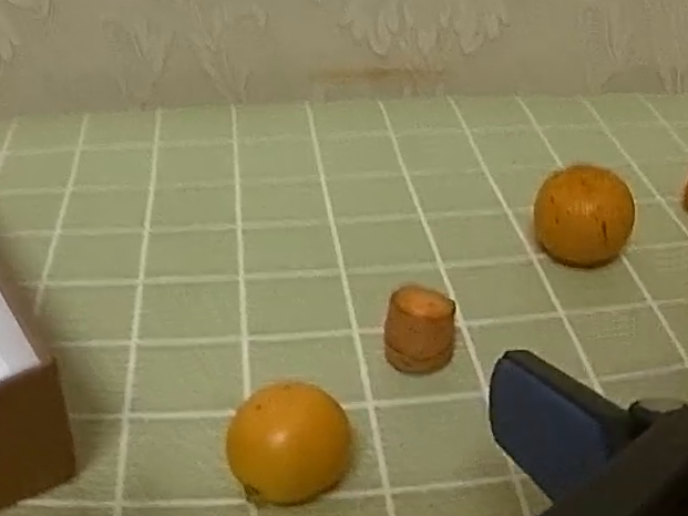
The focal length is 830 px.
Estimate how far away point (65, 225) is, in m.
0.343
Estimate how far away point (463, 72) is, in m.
0.457
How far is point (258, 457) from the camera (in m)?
0.205
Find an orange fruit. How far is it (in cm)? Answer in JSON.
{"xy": [287, 447], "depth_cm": 20.4}
